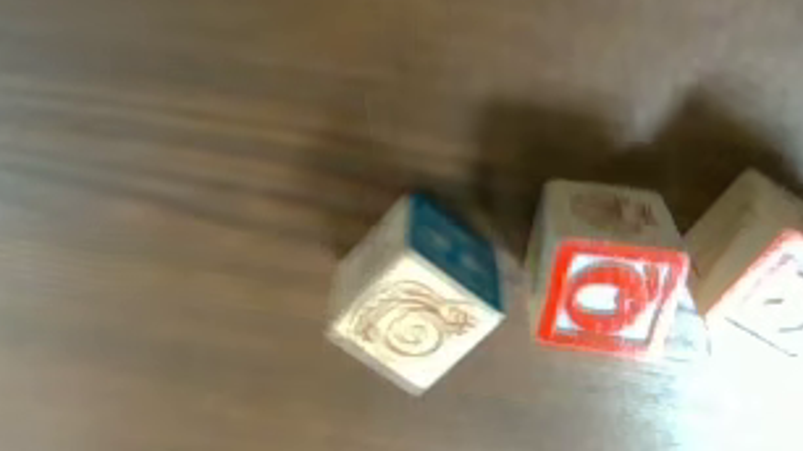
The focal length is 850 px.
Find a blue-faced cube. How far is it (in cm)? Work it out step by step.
Pixel: (418, 284)
Endpoints: (358, 357), (477, 231)
Size in pixels = √((477 − 358)² + (357 − 231)²) = 173 px
True size ≈ 4.6 cm
Distance from the camera = focal length × true size / size in pixels = 850 × 4.6 / 173 = 22.6 cm
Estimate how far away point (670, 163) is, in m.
0.22
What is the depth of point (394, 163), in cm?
22.9
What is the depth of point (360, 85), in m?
0.22
